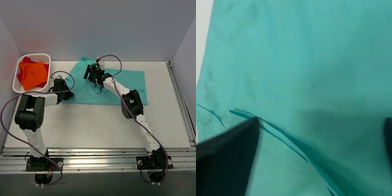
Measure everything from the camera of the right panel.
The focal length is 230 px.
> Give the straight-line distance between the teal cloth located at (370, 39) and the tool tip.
6.6 centimeters
